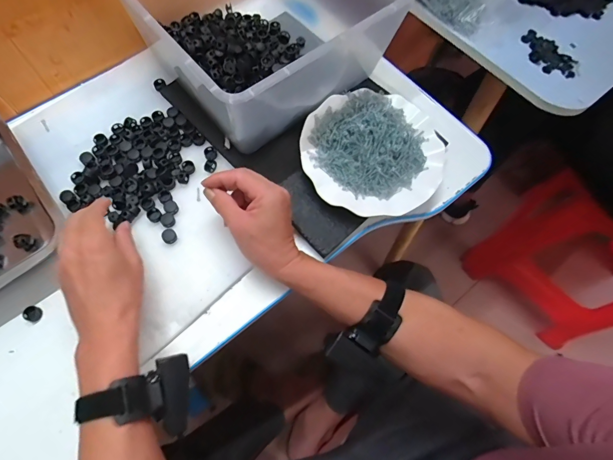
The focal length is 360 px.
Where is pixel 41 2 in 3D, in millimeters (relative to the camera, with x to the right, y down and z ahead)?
(-324, -277, 425)

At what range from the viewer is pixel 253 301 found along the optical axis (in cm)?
43.5

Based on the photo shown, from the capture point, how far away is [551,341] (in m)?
1.093

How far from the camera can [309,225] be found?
1.507ft

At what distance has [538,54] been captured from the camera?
0.522 meters

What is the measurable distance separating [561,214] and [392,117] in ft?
2.583

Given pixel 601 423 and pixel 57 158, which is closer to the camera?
pixel 601 423

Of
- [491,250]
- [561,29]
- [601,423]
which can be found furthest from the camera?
[491,250]

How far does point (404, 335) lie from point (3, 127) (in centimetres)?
53.9

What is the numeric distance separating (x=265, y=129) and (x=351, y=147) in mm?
113

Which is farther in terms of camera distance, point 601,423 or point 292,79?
point 292,79

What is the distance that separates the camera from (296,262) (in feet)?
1.319

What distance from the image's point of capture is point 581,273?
124.6 cm

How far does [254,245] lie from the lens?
1.273 ft

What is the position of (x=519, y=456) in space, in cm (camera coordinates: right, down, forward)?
(18.0, 19.2, 32.1)

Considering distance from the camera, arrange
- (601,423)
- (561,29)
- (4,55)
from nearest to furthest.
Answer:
(601,423) < (4,55) < (561,29)

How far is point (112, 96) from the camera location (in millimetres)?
517

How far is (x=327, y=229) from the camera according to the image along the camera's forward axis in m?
0.458

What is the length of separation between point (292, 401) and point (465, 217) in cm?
75.9

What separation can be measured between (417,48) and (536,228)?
84.1 centimetres

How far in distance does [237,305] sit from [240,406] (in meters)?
0.382

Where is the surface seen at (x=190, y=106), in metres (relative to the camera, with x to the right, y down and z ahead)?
(-0.166, -0.176, 0.511)
